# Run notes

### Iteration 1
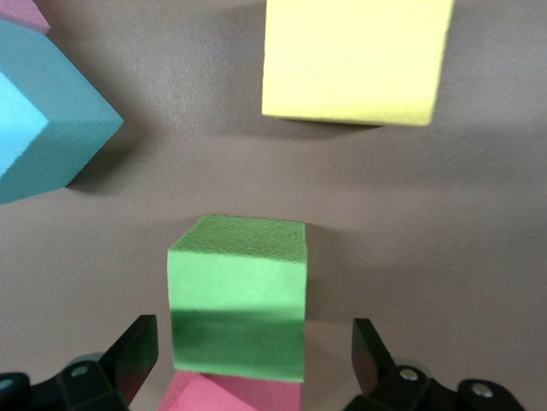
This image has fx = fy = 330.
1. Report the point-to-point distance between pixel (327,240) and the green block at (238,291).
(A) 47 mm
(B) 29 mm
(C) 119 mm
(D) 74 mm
D
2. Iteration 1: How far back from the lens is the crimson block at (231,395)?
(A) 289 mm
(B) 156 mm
B
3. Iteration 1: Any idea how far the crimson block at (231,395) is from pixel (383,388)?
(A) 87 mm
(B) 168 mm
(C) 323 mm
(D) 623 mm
A

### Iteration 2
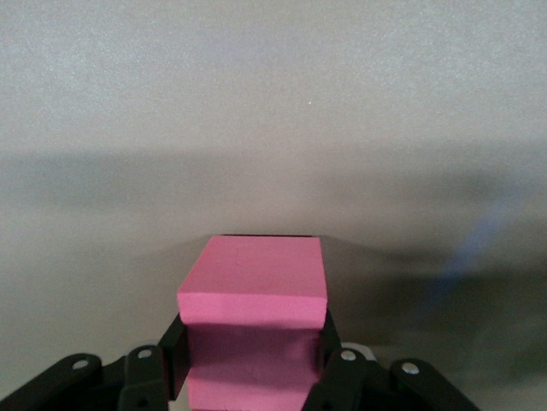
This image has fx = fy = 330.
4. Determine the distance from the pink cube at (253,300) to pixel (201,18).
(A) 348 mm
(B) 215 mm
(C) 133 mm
C

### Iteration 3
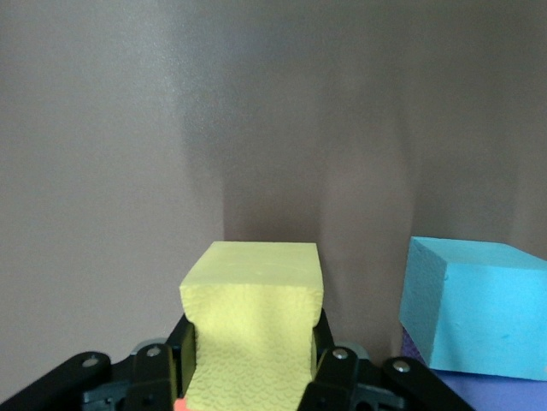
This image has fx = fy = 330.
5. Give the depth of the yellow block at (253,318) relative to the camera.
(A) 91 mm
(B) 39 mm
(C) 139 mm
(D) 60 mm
C
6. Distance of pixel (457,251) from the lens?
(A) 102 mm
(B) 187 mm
B

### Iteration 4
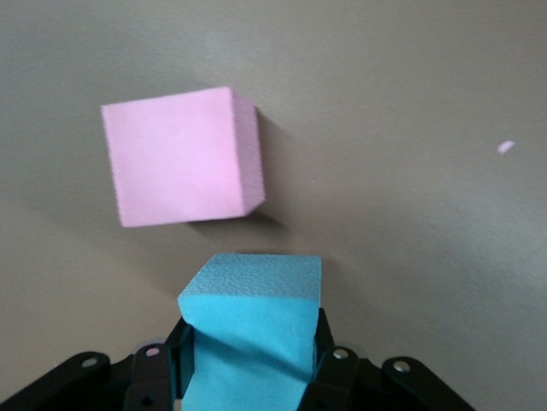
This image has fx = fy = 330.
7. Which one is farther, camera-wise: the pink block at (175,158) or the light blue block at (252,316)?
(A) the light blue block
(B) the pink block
B
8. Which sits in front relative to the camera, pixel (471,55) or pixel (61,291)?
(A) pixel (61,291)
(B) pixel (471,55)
B
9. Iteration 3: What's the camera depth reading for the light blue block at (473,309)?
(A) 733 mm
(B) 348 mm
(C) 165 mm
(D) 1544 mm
C

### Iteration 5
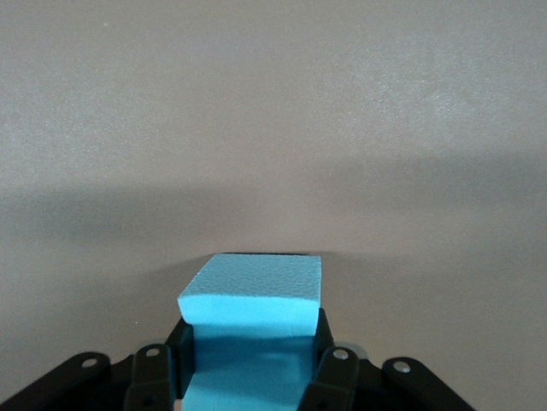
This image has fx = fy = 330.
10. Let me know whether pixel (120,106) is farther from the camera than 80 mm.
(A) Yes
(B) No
A
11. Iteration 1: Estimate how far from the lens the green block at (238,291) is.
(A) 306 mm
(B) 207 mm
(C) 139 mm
C
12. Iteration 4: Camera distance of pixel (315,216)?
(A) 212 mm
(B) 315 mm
A
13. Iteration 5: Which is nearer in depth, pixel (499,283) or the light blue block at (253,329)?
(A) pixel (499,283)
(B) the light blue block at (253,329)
B
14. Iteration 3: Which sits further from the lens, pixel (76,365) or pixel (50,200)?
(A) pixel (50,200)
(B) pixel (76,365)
A
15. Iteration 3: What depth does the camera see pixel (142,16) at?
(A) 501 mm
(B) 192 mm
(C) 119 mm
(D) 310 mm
B
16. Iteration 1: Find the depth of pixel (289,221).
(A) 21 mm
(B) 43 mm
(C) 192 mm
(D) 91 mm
C
